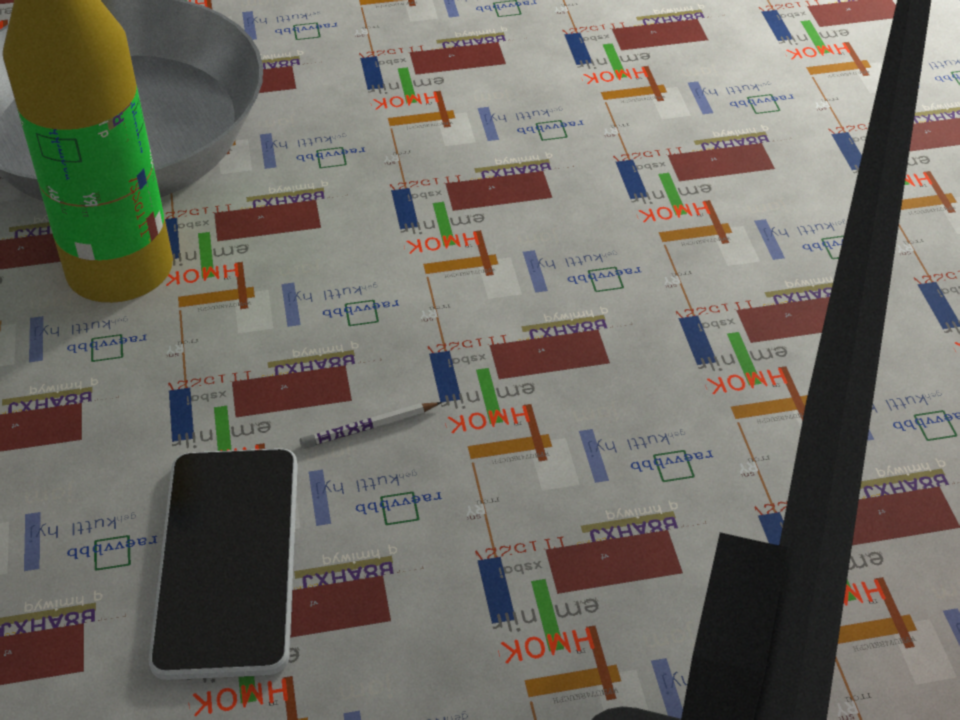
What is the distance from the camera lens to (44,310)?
1.031 meters

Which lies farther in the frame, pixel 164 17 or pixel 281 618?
pixel 164 17

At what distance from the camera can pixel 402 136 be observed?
3.812 feet

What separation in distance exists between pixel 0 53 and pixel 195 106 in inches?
6.34

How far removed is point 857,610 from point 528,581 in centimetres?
19.0

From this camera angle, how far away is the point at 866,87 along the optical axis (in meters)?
1.202

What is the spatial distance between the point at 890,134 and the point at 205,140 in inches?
30.70

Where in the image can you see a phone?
(226, 566)

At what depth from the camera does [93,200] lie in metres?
0.969

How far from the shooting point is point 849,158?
1140mm

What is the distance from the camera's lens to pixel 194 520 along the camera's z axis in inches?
35.19

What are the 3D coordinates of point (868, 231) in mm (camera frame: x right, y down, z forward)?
(113, -37, 433)

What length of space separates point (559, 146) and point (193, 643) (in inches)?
19.88

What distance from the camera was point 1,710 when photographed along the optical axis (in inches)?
32.09

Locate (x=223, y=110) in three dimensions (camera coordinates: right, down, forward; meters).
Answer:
(-0.203, -0.197, 1.180)

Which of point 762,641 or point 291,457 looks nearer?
point 762,641

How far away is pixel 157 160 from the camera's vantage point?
113.7 cm

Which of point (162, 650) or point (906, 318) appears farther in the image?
point (906, 318)
